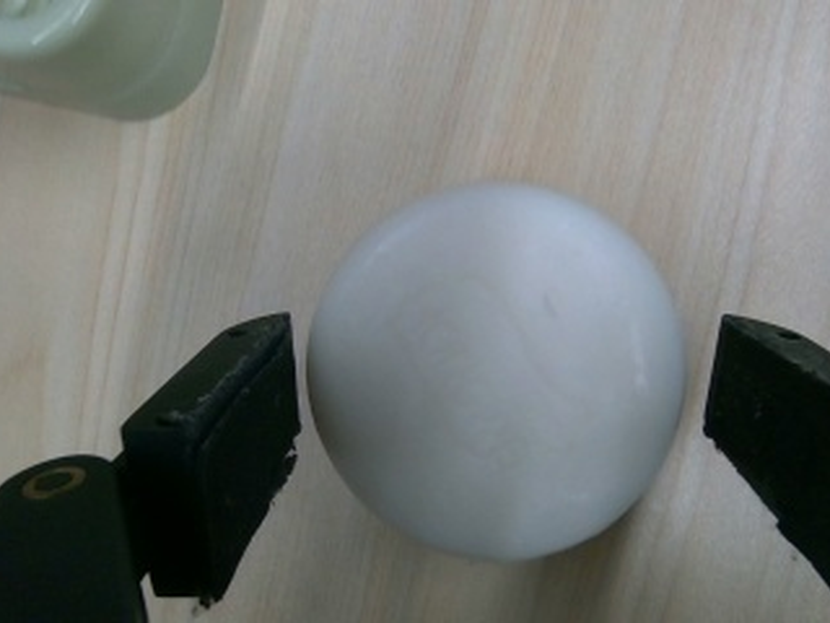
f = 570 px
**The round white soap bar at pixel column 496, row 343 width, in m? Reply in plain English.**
To grasp the round white soap bar at pixel column 496, row 343, the gripper must open about 0.060 metres.

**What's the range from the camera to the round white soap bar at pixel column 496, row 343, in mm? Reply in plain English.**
The round white soap bar at pixel column 496, row 343 appears at a camera distance of 91 millimetres.

